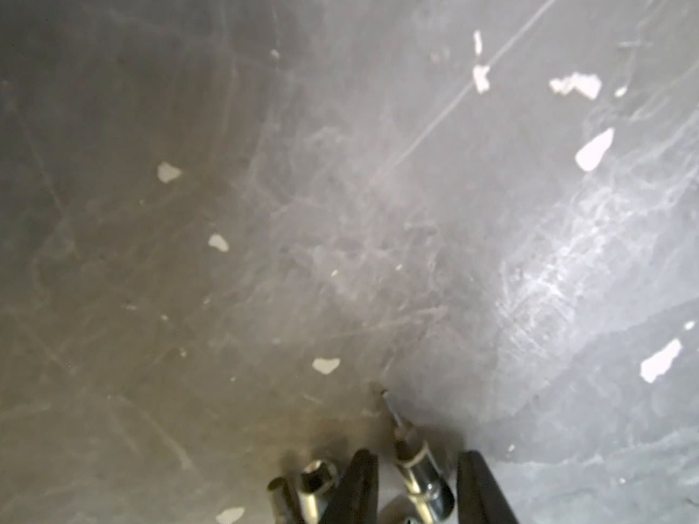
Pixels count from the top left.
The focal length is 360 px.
How far does point (183, 155) sit from point (140, 371)?
(A) 38 mm (B) 26 mm (C) 18 mm (D) 55 mm
(D)

Is it point (604, 236) or point (140, 371) that's farther from the camera?
(A) point (140, 371) (B) point (604, 236)
(A)

If I drew a straight line from point (467, 501) to point (340, 107), how long would it be?
(A) 190 mm (B) 41 mm (C) 89 mm (D) 408 mm
(C)

Find the distance between point (311, 130) and point (604, 236).
(A) 133 mm (B) 73 mm
(B)

distance from camera to point (183, 155)?
(A) 91 mm (B) 59 mm (C) 39 mm
(A)

